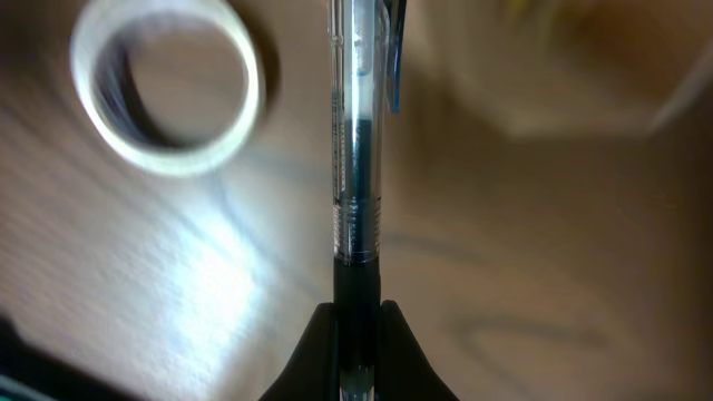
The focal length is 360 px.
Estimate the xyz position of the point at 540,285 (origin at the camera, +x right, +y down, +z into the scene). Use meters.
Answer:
(0.126, 0.058, 0.241)

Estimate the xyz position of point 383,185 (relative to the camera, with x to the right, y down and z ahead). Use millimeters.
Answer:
(19, -8, 224)

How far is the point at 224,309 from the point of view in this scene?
0.760 ft

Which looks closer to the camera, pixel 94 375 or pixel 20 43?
pixel 20 43

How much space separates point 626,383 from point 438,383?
0.28 m

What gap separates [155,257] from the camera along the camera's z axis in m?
0.22

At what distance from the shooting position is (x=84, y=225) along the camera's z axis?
219 mm

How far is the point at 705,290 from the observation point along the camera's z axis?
0.810ft

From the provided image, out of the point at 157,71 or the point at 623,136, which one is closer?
the point at 157,71

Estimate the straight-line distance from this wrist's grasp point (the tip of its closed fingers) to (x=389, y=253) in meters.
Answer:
0.14

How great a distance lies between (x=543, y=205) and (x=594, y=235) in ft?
0.14

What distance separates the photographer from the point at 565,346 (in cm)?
24.9

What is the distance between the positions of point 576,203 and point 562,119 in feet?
0.18

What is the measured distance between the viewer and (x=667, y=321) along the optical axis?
24.9 centimetres

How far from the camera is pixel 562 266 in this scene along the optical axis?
0.24 meters

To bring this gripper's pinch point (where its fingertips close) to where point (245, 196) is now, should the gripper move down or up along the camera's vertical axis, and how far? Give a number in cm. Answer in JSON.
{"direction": "up", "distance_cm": 3.6}

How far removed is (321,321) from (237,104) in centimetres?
16.6

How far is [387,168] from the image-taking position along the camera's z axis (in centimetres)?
22.3

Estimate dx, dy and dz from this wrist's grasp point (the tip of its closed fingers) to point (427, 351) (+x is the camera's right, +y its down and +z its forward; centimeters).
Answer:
(5.0, 6.8, 14.9)

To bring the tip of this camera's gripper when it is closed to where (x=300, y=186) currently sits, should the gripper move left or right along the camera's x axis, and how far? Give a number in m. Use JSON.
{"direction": "left", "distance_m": 0.032}

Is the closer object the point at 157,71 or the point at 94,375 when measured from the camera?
the point at 157,71

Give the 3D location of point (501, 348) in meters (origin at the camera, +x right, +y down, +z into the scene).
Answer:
(0.102, 0.102, 0.246)

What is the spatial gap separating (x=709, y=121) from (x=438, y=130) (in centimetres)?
17.5

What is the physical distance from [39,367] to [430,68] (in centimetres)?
31.1

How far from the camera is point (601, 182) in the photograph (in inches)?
9.10
